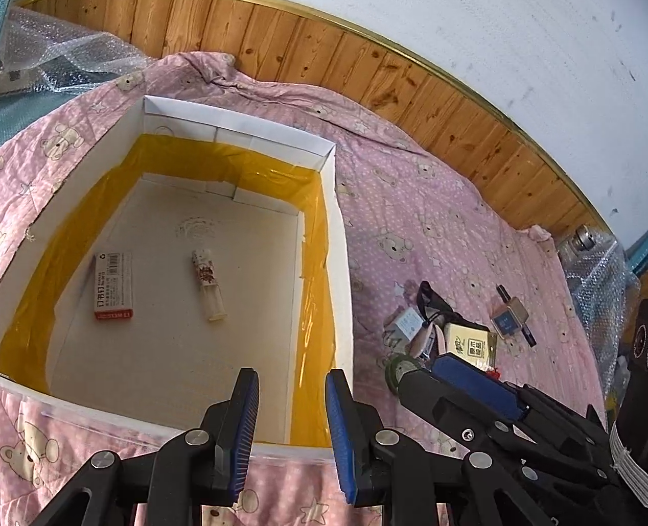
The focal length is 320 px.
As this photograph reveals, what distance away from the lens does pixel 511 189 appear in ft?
2.29

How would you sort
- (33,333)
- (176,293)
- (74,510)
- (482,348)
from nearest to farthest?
(74,510)
(33,333)
(176,293)
(482,348)

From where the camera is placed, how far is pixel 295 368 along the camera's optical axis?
0.29 metres

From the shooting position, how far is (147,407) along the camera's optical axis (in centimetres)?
21.0

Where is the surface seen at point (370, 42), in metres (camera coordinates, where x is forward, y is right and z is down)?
(0.508, 0.103, -0.439)

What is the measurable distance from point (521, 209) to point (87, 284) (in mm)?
929

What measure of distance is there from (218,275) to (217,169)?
132 millimetres

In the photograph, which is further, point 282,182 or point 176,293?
point 282,182

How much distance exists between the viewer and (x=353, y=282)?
15.35 inches

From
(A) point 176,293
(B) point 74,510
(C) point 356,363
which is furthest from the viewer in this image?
(C) point 356,363

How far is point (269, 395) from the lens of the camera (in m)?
0.26

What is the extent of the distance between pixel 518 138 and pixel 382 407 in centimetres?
66.8

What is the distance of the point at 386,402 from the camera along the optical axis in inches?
11.98

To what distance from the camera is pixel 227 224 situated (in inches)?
14.18

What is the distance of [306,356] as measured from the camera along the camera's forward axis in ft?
0.83

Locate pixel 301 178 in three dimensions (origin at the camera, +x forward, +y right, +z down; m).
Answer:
(0.368, -0.025, -0.102)

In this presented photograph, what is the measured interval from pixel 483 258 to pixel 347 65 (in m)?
0.47

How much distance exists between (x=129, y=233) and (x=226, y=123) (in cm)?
15.9

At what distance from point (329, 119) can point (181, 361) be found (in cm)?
54.6

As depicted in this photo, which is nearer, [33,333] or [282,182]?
[33,333]

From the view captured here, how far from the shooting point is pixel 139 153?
310 millimetres

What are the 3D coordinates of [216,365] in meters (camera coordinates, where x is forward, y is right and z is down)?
(0.258, -0.096, 0.091)

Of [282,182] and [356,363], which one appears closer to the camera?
[356,363]
